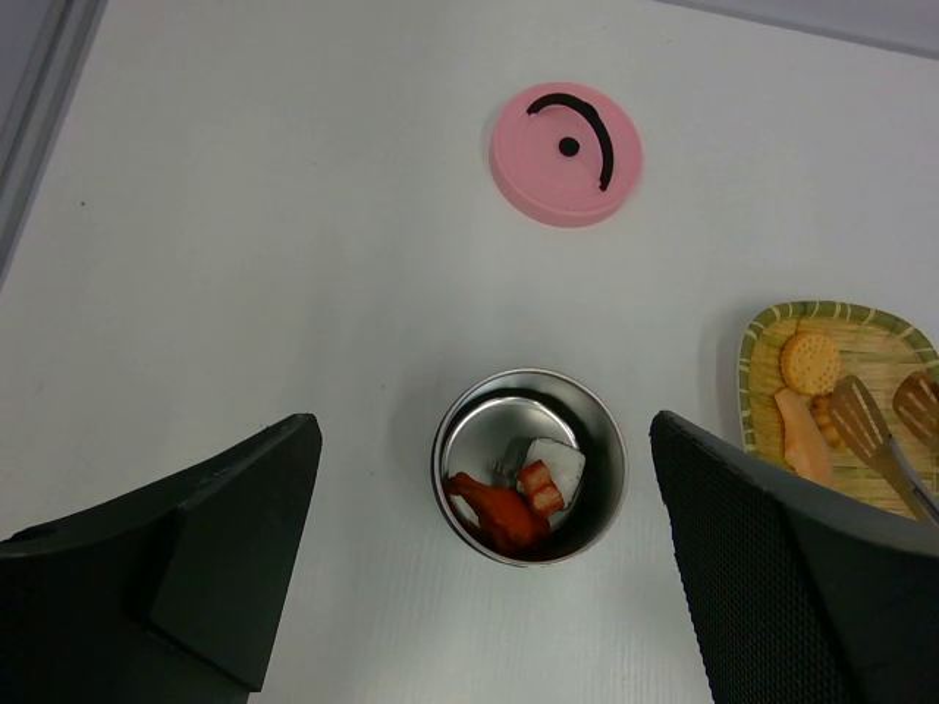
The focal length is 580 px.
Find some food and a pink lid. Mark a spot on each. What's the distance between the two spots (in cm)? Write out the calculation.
Food: pixel (810, 365), depth: about 42.6 cm
Pink lid: pixel (565, 150), depth: about 45.2 cm
Difference across the image: about 24.8 cm
Depth difference = 45.2 - 42.6 = 2.6 cm
Total distance = sqrt(difference across the image^2 + depth difference^2) = sqrt(24.8^2 + 2.6^2) = 24.9 cm
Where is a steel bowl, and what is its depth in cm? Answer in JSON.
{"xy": [517, 407], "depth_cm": 40.2}
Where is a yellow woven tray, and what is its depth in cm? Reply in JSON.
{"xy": [882, 348], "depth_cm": 43.8}
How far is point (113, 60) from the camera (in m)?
0.45
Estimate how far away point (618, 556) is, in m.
0.40
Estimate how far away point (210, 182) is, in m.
0.43
